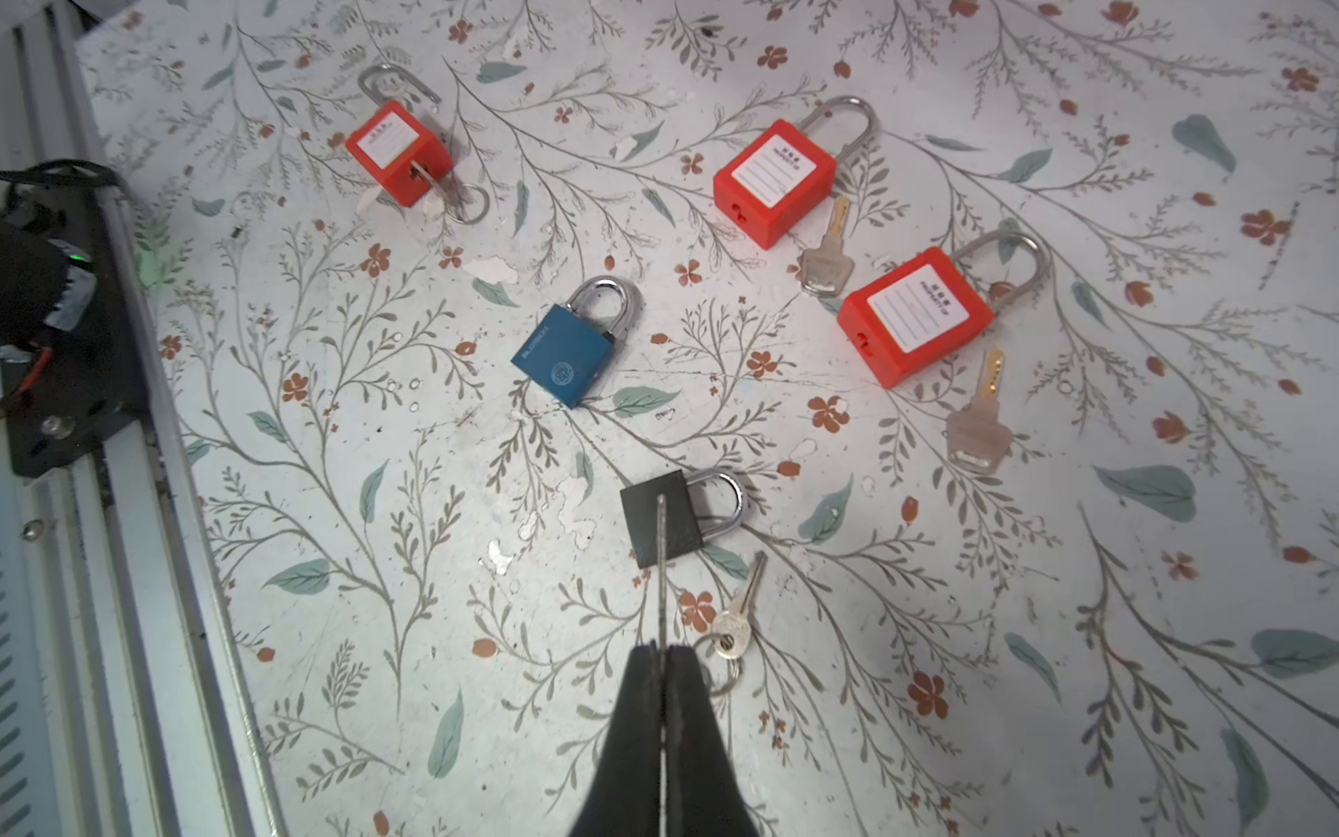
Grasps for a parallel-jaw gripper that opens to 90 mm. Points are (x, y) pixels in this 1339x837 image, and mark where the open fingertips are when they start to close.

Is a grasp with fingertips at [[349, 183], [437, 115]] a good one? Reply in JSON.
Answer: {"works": true}

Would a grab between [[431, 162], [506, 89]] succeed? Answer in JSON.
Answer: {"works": false, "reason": "finger_hits_object"}

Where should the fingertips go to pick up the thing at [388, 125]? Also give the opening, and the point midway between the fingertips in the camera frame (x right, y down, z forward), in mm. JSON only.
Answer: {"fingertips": [[375, 209], [455, 135]], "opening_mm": 62, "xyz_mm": [-145, -128, 274]}

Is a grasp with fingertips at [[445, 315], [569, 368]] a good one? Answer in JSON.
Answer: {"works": false, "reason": "finger_hits_object"}

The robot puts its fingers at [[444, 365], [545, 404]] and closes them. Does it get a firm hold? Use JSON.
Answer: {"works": false, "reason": "finger_hits_object"}

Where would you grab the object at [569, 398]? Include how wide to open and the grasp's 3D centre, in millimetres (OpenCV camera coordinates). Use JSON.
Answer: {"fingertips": [[518, 314], [647, 372]], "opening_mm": 75, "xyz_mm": [-41, -29, 229]}

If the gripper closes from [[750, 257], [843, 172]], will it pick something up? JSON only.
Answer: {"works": true}

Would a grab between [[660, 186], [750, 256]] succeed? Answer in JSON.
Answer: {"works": false, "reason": "slips"}

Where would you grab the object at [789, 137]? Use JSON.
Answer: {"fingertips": [[706, 150], [848, 240]]}

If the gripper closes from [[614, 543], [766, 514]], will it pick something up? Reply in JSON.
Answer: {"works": true}

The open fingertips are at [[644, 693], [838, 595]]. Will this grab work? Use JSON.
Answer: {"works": false, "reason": "misses"}

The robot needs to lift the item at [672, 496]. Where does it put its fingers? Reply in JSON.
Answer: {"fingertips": [[599, 562], [778, 473]]}

